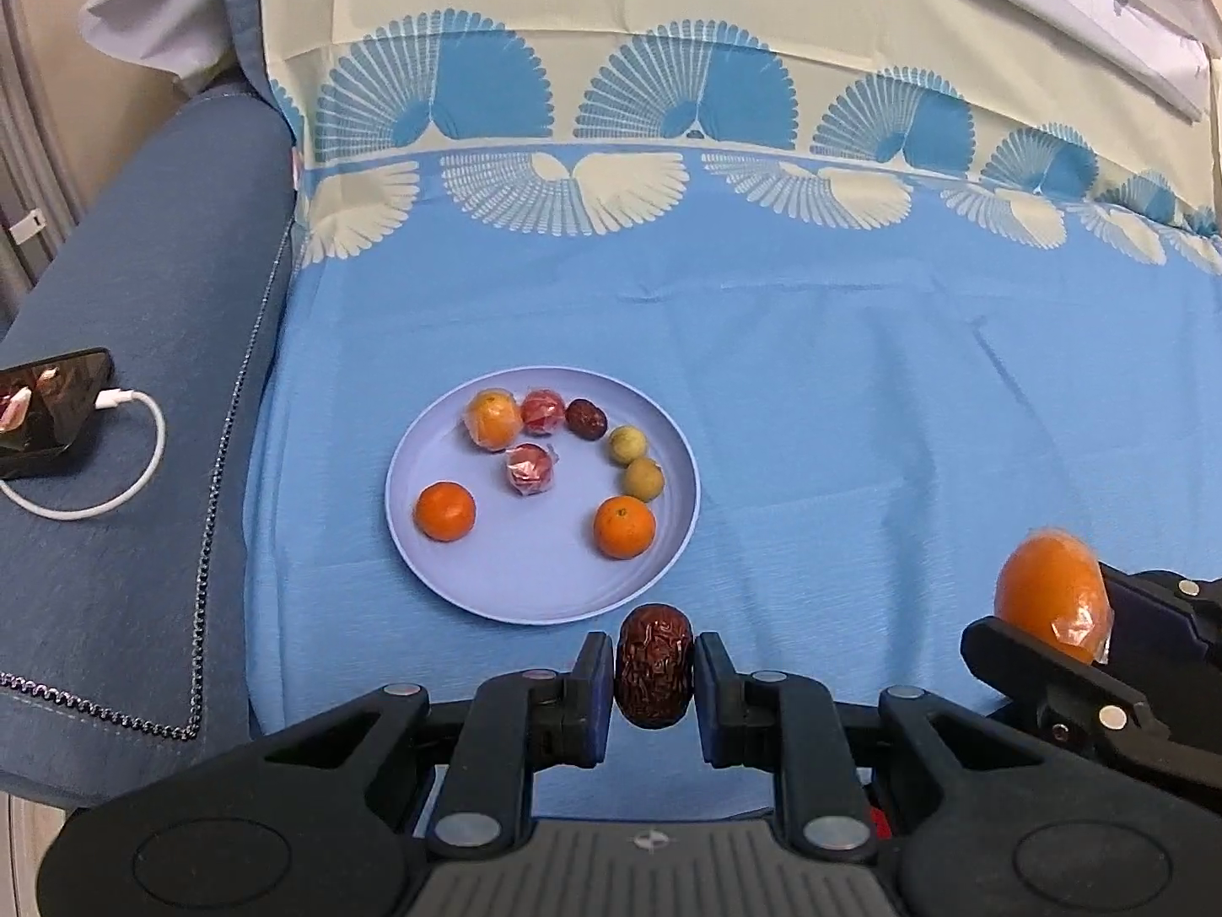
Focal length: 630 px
**Question:** If you put the plastic-wrapped orange seen at 1052,588 next to the pale blue plate seen at 527,565 on a table, which would be longer?
**Answer:** the pale blue plate

**Question:** The plastic-wrapped orange seen at 1052,588 stays where it is. Does the pale blue plate seen at 527,565 need to be moved left or right to reach it?
**Answer:** right

**Question:** From the viewpoint of the camera, is the wrinkled brown date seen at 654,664 to the right or left of the plastic-wrapped orange seen at 1052,588?
**Answer:** left

**Question:** Judging by depth from the camera, is the wrinkled brown date closer or farther than the pale blue plate seen at 527,565?
**Answer:** closer

